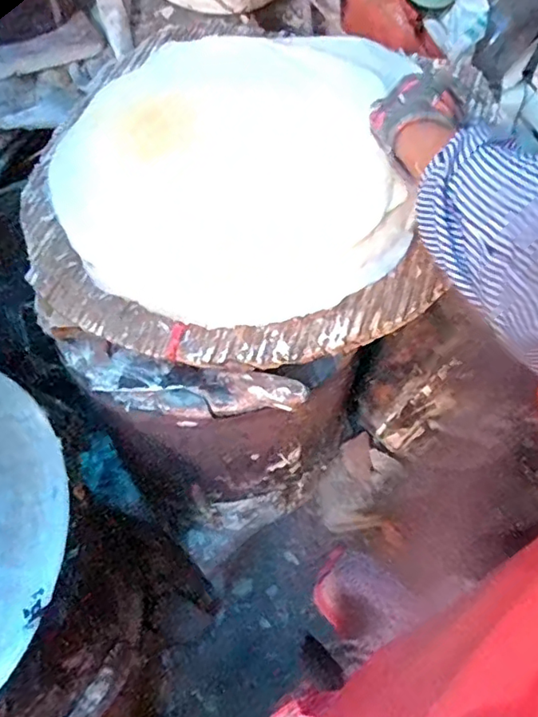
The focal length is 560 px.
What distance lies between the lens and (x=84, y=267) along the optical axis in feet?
1.883

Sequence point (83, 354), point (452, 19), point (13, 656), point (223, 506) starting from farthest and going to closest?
1. point (452, 19)
2. point (223, 506)
3. point (83, 354)
4. point (13, 656)

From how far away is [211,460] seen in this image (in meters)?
0.625

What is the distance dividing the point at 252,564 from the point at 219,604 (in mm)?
112

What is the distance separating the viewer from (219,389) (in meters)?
0.546

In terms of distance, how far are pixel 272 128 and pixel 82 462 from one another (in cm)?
55.1

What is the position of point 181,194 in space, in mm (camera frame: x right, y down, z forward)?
(-92, -173, 588)

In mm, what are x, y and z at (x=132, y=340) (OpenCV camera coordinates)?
(-134, -18, 545)

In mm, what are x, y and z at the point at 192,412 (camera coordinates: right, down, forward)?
(-74, 52, 542)

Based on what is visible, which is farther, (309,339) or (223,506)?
(223,506)

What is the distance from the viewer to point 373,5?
0.866 meters

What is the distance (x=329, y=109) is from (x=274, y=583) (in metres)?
0.997

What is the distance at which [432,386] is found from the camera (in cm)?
75.7

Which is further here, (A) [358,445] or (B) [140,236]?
(A) [358,445]

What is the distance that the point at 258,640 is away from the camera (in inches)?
47.01

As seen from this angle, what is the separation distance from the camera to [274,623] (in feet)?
3.976

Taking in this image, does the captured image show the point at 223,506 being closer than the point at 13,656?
No

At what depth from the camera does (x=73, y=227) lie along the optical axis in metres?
0.572

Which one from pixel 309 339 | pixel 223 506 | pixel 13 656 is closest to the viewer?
pixel 13 656

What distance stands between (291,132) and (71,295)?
0.944ft

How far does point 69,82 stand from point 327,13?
44.5cm

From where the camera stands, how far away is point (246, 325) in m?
0.535

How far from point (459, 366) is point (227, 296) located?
1.087 feet
